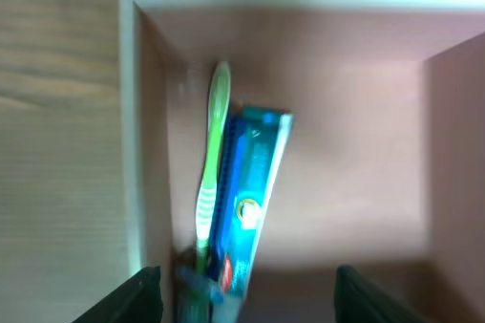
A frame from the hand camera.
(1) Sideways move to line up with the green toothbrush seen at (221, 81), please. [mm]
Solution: Roughly 12 mm left.
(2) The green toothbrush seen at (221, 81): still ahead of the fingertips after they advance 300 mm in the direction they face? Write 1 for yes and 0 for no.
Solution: 0
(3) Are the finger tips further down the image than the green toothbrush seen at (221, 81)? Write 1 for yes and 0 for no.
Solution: 1.
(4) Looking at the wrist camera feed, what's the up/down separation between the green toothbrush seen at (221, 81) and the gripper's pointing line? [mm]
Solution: Moving 37 mm up aligns it.
